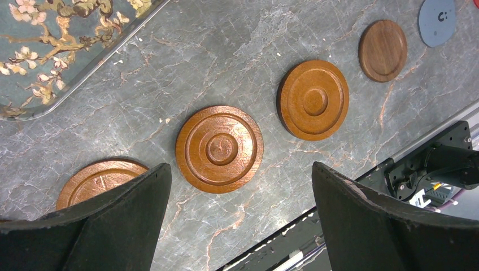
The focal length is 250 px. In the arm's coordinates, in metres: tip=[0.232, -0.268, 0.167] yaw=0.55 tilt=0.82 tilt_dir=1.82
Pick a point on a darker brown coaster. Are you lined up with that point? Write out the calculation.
Darker brown coaster: at (220, 138)
Going straight down, the gripper lands at: (202, 139)
Error right in the picture ≈ 0.022 m
Error up in the picture ≈ -0.001 m
Picture right, in the arm's axes = (cos(yaw), sin(yaw)) = (cos(0.55), sin(0.55)) = (0.853, 0.523)
Picture up, in the arm's axes = (-sin(yaw), cos(yaw)) = (-0.523, 0.853)
Move = error right × picture right + error up × picture up = 0.022 × (0.853, 0.523) + (-0.001) × (-0.523, 0.853) = (0.019, 0.011) m
Goal = tip + move = (0.232, -0.268) + (0.019, 0.011) = (0.251, -0.257) m
Length of the move = √(0.019² + 0.011²) = 0.022 m
Lined up (within 0.02 m)? 0.022 ≥ 0.02, so no
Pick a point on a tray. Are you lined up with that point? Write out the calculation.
Tray: at (62, 35)
Going straight down, the gripper lands at: (202, 139)
Error right in the picture ≈ -0.135 m
Error up in the picture ≈ 0.107 m
Picture right, in the arm's axes = (cos(yaw), sin(yaw)) = (cos(0.55), sin(0.55)) = (0.853, 0.523)
Picture up, in the arm's axes = (-sin(yaw), cos(yaw)) = (-0.523, 0.853)
Move = error right × picture right + error up × picture up = -0.135 × (0.853, 0.523) + 0.107 × (-0.523, 0.853) = (-0.171, 0.021) m
Goal = tip + move = (0.232, -0.268) + (-0.171, 0.021) = (0.061, -0.247) m
Length of the move = √((-0.171)² + 0.021²) = 0.172 m
Lined up (within 0.02 m)? 0.172 ≥ 0.02, so no
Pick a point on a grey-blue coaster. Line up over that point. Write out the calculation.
Grey-blue coaster: at (434, 15)
Going straight down, the gripper lands at: (202, 139)
Error right in the picture ≈ 0.374 m
Error up in the picture ≈ 0.184 m
Picture right, in the arm's axes = (cos(yaw), sin(yaw)) = (cos(0.55), sin(0.55)) = (0.853, 0.523)
Picture up, in the arm's axes = (-sin(yaw), cos(yaw)) = (-0.523, 0.853)
Move = error right × picture right + error up × picture up = 0.374 × (0.853, 0.523) + 0.184 × (-0.523, 0.853) = (0.223, 0.353) m
Goal = tip + move = (0.232, -0.268) + (0.223, 0.353) = (0.455, 0.085) m
Length of the move = √(0.223² + 0.353²) = 0.418 m
Lined up before moving (within 0.02 m)? 0.418 ≥ 0.02, so no
